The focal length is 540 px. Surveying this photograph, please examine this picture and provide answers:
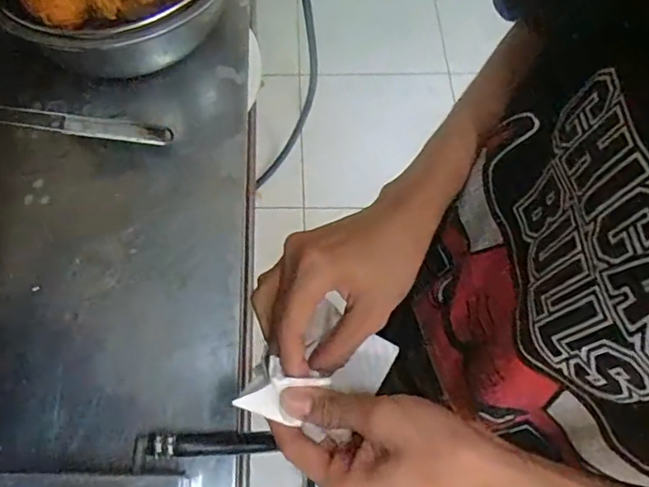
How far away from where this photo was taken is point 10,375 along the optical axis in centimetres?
54.8

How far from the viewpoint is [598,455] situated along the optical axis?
30.7 cm

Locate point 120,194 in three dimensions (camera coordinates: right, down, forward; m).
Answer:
(-0.268, -0.065, 0.677)

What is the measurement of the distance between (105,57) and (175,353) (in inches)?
14.89

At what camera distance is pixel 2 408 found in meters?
0.533

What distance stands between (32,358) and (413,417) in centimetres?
44.2

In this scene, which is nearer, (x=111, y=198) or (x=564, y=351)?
(x=564, y=351)

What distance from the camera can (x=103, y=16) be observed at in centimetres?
61.4

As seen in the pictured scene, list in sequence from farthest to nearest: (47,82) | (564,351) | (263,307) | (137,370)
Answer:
(47,82) > (137,370) > (263,307) > (564,351)

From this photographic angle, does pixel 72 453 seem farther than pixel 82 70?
No

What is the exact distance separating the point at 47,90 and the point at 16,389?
37.2 centimetres

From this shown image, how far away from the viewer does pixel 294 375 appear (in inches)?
12.96

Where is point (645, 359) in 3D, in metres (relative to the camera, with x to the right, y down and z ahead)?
(0.131, 0.046, 0.246)

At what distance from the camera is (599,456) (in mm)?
308

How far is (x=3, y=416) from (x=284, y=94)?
49.3 cm

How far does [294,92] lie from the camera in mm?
705

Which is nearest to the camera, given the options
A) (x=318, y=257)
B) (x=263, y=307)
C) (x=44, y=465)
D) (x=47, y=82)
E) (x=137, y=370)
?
(x=318, y=257)

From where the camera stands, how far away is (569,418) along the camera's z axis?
0.313 meters

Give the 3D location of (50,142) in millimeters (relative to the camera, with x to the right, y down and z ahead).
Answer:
(-358, -132, 656)

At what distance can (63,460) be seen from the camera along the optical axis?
520mm

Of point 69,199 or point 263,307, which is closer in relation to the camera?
point 263,307

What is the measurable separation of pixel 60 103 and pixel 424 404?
617 millimetres

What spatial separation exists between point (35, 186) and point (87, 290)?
0.524ft
